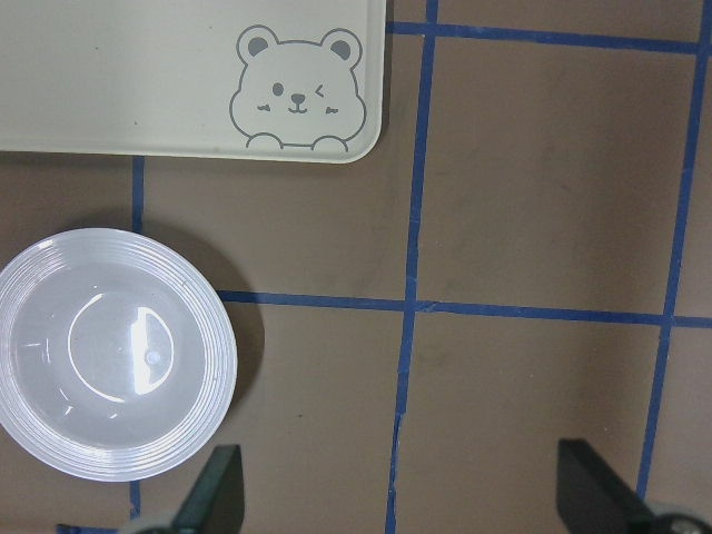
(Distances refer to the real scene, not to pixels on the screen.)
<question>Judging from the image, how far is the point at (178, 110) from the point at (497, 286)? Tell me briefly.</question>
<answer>About 319mm, straight-line.</answer>
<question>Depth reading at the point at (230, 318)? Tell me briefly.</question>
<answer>That's 471mm.</answer>
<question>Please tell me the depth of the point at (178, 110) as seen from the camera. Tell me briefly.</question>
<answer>Looks like 442mm.</answer>
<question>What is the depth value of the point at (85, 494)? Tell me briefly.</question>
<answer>Roughly 494mm from the viewpoint.</answer>
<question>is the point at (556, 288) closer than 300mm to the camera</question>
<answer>No</answer>
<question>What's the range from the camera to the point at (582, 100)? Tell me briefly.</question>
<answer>Estimated at 446mm.</answer>
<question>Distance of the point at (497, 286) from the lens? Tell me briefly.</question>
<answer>I'd say 469mm.</answer>
